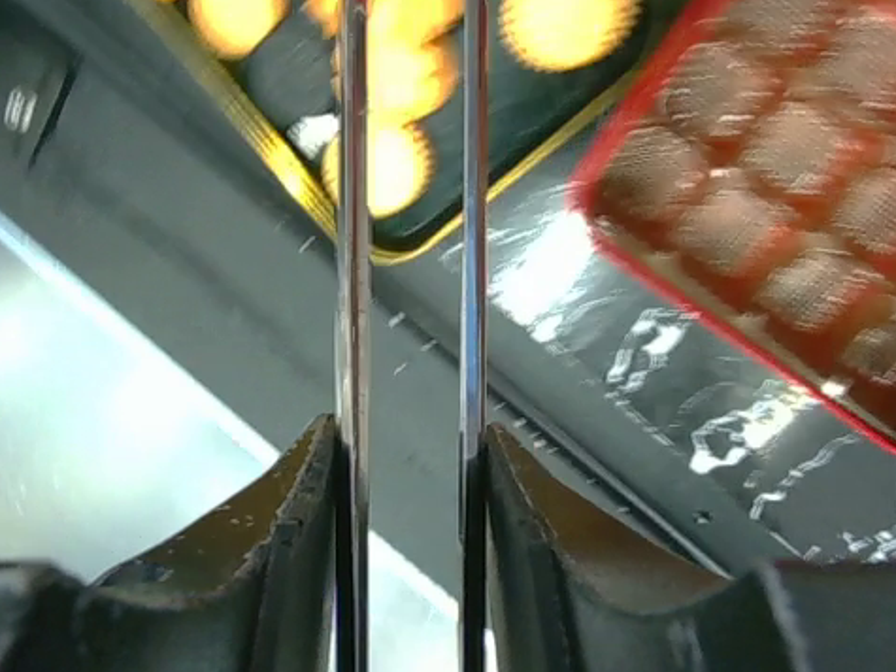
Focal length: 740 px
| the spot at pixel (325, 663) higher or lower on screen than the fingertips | Lower |
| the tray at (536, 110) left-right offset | Right 0.055 metres |
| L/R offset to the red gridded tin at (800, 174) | Right 0.165 metres |
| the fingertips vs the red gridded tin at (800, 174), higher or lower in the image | Lower |
